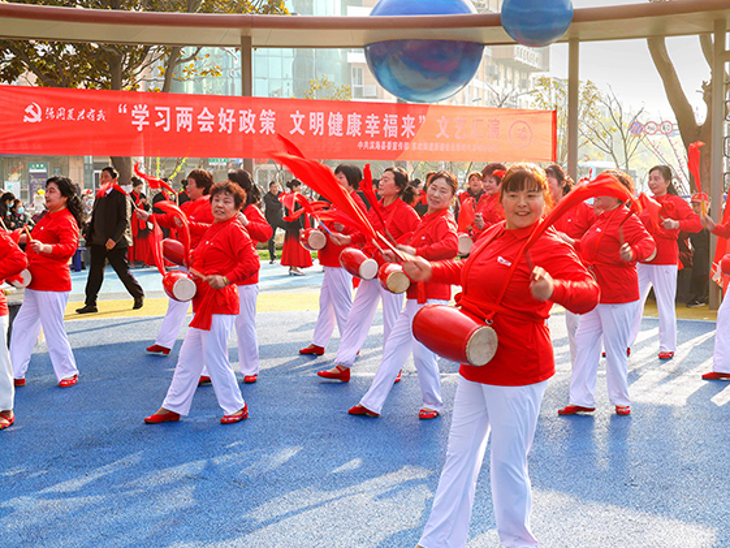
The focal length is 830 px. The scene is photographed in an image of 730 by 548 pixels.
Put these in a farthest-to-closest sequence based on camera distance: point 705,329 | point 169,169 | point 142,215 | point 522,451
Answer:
point 169,169 → point 705,329 → point 142,215 → point 522,451

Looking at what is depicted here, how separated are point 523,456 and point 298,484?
1.60 m

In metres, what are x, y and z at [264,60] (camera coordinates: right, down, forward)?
(-6.59, -14.06, 55.08)

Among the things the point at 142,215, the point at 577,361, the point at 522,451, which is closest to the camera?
the point at 522,451

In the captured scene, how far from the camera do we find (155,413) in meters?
6.19

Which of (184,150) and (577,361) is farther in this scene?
(184,150)

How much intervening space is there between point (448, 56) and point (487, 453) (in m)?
6.15

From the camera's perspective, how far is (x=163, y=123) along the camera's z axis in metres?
10.3

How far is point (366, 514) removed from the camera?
4.22m

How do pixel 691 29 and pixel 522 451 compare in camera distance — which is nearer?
pixel 522 451

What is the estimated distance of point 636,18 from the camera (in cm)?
963

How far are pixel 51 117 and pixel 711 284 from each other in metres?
8.85

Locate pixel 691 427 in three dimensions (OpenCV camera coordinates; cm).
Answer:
(229, 108, 580)

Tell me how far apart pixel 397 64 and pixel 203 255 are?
4916 mm

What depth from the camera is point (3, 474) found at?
15.8 feet

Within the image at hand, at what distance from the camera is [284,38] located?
11.0 metres

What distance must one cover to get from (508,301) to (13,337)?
16.6 feet

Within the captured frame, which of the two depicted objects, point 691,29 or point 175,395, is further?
point 691,29

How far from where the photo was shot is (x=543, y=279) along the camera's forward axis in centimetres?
320

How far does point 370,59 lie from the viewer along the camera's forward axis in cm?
1052

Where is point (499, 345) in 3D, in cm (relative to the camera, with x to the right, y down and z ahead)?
(56, 30, 347)

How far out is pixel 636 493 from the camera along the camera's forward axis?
4493 mm

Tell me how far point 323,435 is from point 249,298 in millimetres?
1842
